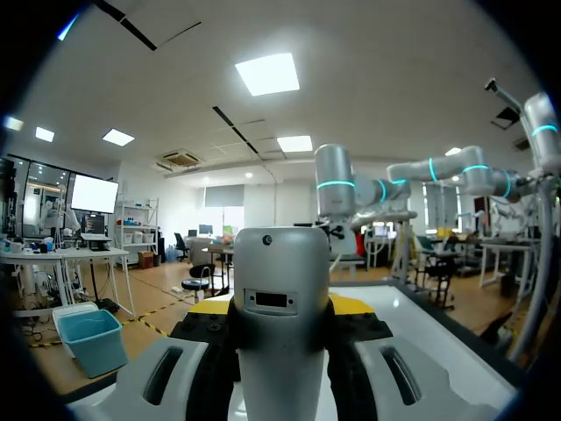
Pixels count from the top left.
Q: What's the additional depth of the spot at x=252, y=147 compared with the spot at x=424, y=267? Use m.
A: 1.39
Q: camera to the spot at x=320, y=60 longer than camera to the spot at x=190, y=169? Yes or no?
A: no
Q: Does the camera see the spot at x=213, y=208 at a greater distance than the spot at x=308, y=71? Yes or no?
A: yes
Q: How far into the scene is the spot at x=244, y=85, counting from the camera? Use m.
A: 1.75
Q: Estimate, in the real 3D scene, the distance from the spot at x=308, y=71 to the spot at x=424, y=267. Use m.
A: 3.00
